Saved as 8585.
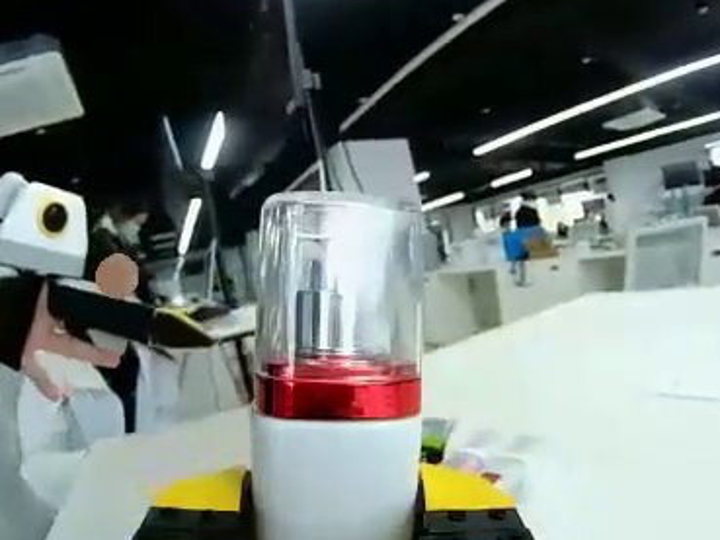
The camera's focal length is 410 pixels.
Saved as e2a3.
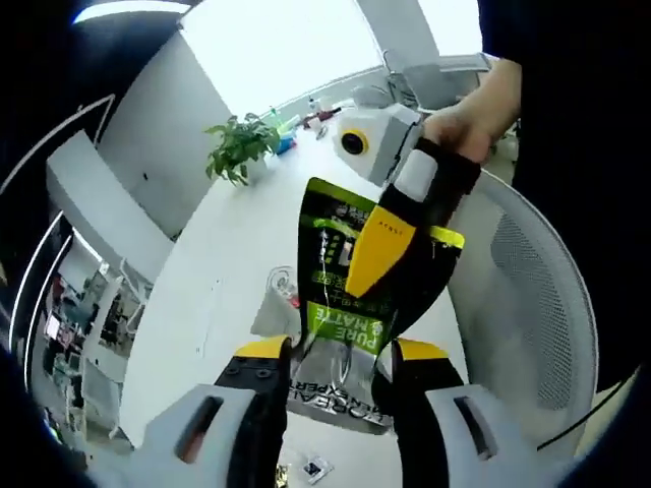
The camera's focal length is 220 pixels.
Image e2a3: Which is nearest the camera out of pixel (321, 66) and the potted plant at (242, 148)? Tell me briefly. The potted plant at (242, 148) is nearer the lens.
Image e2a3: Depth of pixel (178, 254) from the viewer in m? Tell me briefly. Its depth is about 0.88 m.
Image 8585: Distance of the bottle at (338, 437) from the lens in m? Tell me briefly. It's about 0.08 m away.
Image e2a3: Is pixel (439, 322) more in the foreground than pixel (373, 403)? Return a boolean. false
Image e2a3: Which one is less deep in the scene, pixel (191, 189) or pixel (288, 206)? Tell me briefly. Pixel (288, 206), by the look of it.
